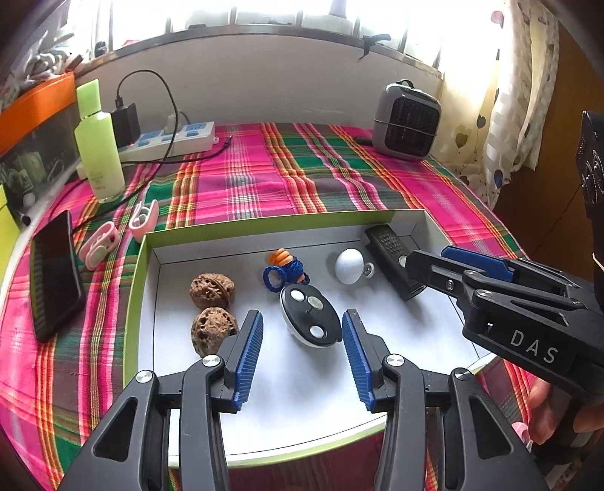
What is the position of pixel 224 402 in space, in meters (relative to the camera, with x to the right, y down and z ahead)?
(-0.026, 0.048, 0.063)

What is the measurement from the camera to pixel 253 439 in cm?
9.9

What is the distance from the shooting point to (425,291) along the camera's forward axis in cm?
17.9

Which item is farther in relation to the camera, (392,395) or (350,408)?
(350,408)

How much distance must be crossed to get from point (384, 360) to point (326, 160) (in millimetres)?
293

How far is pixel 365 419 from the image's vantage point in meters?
0.112

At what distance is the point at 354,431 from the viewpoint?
0.103 metres

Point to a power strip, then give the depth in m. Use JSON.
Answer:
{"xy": [166, 138], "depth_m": 0.277}

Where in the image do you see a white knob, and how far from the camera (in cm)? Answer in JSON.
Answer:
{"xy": [349, 264], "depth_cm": 16.1}

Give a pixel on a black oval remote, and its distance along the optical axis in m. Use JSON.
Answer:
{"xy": [310, 315], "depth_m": 0.134}

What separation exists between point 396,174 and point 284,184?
18.5 cm

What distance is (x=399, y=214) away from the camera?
7.59 inches

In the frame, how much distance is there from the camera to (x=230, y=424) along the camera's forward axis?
4.03 inches

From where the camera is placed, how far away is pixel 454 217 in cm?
26.8

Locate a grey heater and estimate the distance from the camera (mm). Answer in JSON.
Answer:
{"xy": [408, 121], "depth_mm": 306}

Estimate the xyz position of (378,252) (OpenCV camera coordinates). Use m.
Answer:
(0.060, -0.003, 0.175)

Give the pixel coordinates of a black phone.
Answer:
(55, 276)

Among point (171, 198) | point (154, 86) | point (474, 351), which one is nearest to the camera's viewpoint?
point (474, 351)

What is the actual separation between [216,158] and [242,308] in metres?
0.232

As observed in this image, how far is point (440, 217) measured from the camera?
258mm

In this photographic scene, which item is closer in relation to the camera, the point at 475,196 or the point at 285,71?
the point at 475,196

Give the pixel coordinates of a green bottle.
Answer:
(99,144)

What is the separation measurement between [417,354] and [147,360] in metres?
0.181
